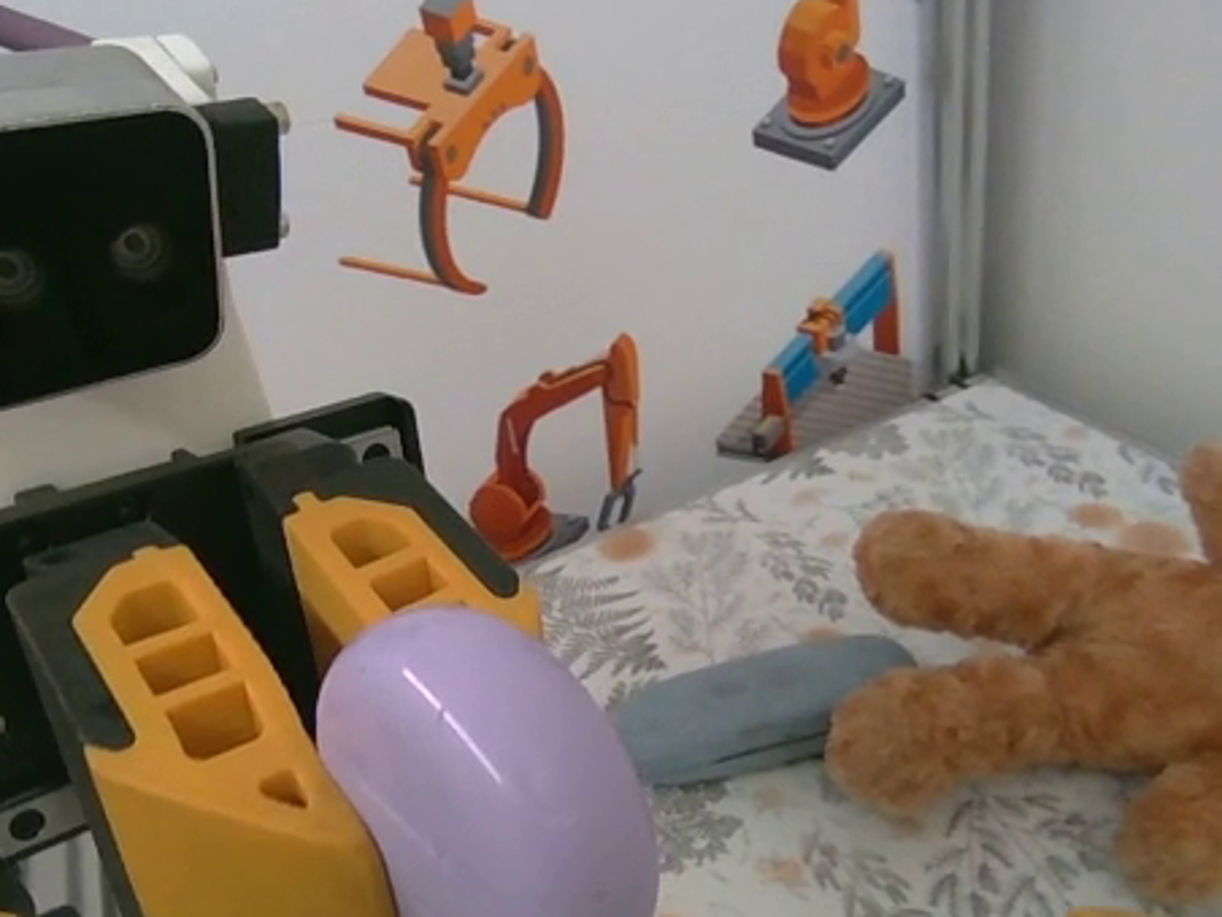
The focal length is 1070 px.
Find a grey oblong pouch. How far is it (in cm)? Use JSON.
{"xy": [766, 710], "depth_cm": 54.9}
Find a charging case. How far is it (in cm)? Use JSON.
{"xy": [487, 812], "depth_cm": 10.7}
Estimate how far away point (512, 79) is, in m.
0.68
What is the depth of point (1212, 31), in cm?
63.3
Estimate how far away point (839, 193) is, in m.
0.80
